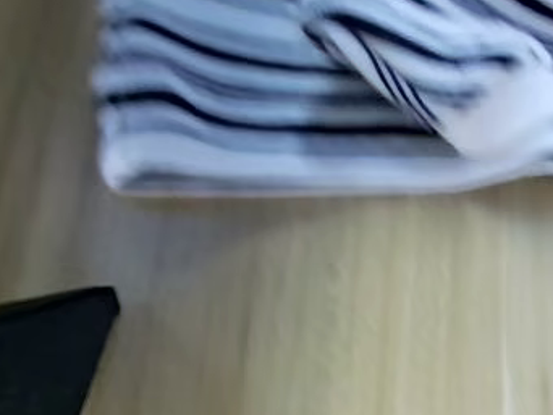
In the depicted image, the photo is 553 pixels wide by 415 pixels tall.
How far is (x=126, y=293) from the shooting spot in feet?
0.350

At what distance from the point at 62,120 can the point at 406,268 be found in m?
0.088

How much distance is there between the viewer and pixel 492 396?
0.116 metres

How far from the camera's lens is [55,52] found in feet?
0.392

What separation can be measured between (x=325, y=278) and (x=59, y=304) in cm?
6.0

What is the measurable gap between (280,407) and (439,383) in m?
0.040

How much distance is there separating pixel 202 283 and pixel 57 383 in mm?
39

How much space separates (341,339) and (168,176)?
0.180ft

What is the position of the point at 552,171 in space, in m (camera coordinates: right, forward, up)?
(0.078, 0.137, 0.010)

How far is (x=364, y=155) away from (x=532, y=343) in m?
0.067

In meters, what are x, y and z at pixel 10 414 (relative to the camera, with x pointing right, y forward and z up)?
(-0.037, 0.067, -0.029)

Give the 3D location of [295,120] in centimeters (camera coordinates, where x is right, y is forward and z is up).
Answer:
(0.5, 12.3, 2.1)

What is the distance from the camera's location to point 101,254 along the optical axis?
10.8 cm

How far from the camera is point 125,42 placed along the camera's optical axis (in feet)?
0.387

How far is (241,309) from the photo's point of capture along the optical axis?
11.0 cm

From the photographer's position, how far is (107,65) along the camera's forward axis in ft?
0.381

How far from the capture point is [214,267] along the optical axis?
4.41 inches

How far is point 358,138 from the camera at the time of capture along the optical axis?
0.125 meters
